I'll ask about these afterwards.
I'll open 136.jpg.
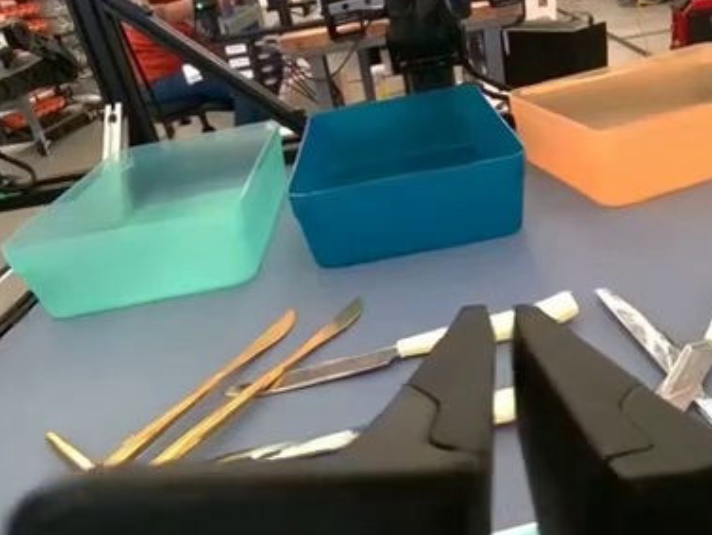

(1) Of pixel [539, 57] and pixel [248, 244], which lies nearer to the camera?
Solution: Pixel [248, 244]
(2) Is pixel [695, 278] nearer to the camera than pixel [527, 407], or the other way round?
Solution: Pixel [527, 407]
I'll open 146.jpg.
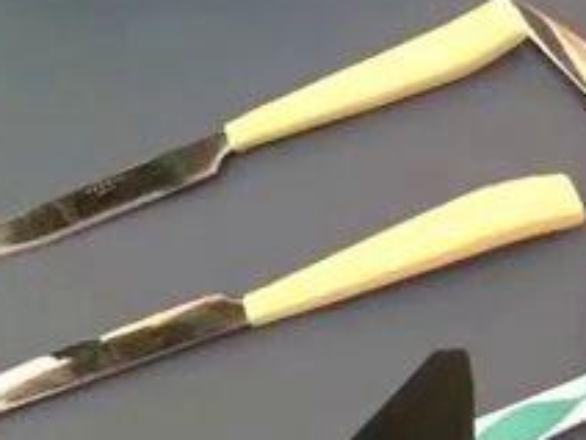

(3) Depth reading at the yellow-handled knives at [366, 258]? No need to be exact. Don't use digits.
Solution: Two hundred eighty-one millimetres
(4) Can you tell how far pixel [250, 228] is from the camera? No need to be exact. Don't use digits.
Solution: Three hundred seven millimetres
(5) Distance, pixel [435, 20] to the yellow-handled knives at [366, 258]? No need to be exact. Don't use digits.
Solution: One hundred five millimetres
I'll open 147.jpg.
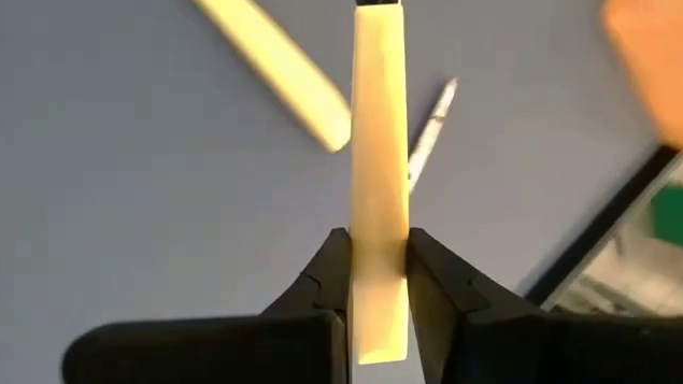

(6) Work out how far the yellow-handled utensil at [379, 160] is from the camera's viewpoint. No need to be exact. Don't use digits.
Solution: Ninety millimetres
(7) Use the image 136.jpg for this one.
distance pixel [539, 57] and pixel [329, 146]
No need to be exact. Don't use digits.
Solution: Two thousand five hundred thirty-six millimetres
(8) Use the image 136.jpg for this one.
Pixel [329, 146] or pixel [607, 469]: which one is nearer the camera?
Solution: Pixel [607, 469]
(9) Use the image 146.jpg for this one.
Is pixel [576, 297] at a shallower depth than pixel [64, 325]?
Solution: Yes
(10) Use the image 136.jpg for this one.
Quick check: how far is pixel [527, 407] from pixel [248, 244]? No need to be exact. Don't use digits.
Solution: Four hundred twenty-seven millimetres
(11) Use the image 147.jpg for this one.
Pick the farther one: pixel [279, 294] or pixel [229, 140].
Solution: Pixel [279, 294]
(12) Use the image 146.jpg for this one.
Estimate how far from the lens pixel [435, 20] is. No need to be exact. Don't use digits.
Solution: Three hundred thirty-four millimetres
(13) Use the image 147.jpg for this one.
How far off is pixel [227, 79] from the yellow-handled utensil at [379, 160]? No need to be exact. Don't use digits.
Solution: Ninety-three millimetres
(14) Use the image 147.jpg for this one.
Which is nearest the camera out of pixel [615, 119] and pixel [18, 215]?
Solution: Pixel [18, 215]
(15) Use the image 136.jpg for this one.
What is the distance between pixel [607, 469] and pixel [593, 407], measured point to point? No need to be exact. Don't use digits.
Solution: Eleven millimetres
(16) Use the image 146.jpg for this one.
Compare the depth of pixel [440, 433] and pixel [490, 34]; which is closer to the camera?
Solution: Pixel [440, 433]
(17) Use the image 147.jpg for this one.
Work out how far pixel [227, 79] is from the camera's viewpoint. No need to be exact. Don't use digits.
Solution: One hundred fifty millimetres
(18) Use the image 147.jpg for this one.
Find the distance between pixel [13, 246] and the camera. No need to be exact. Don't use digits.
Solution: One hundred thirty-six millimetres
